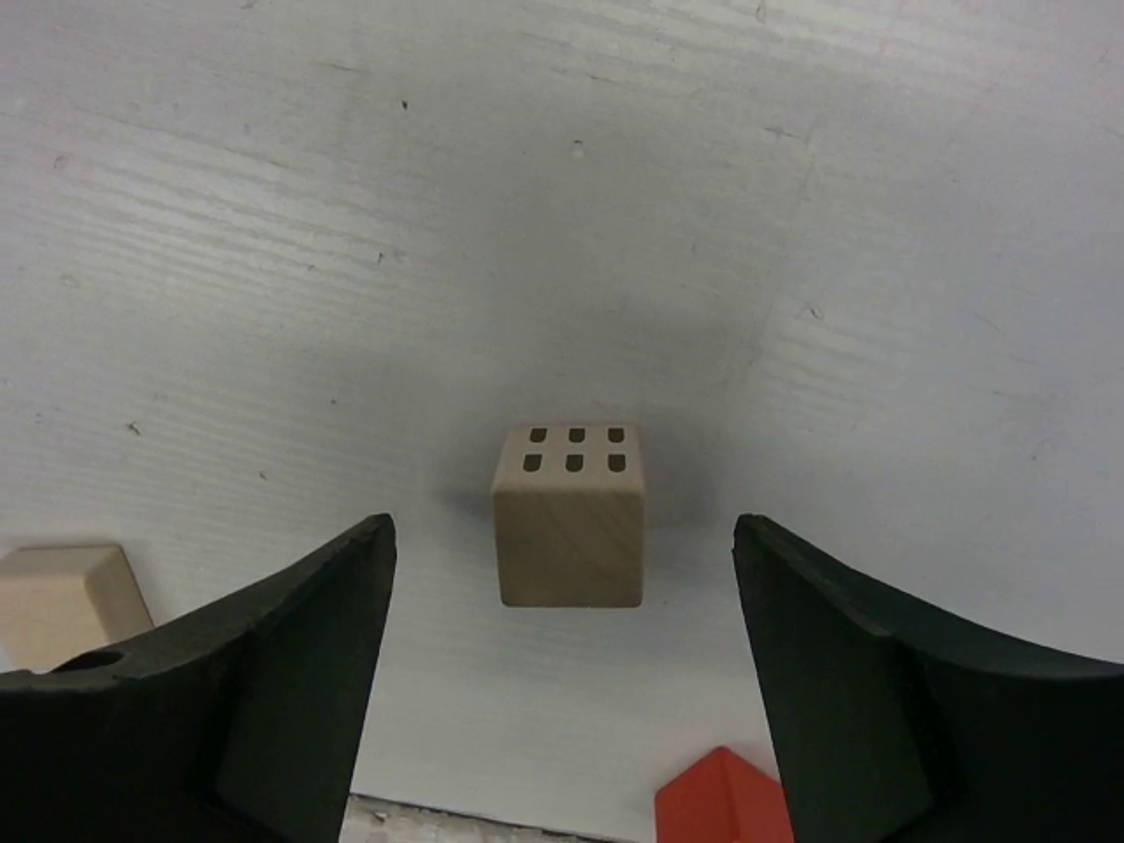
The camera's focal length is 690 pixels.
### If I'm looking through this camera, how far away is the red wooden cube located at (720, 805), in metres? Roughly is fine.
0.18 m.

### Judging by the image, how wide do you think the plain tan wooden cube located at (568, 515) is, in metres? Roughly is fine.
0.03 m.

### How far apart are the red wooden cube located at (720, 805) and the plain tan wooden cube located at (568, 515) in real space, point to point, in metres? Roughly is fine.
0.10 m.

